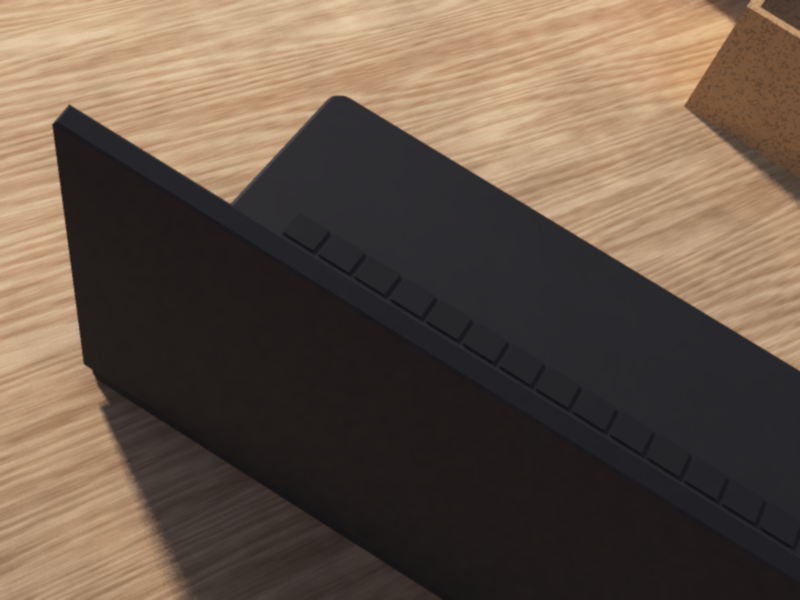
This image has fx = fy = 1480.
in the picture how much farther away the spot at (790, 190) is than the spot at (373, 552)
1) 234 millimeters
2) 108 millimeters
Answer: 1)
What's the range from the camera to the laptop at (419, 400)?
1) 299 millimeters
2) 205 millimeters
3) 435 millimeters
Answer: 3)
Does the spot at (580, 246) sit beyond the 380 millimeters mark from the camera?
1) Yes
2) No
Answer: 1)
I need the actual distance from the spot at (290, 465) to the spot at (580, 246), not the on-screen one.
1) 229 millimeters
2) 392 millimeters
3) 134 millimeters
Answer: 1)
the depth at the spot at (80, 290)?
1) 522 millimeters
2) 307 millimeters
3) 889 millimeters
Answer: 1)
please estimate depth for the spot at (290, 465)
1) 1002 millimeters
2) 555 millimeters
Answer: 2)
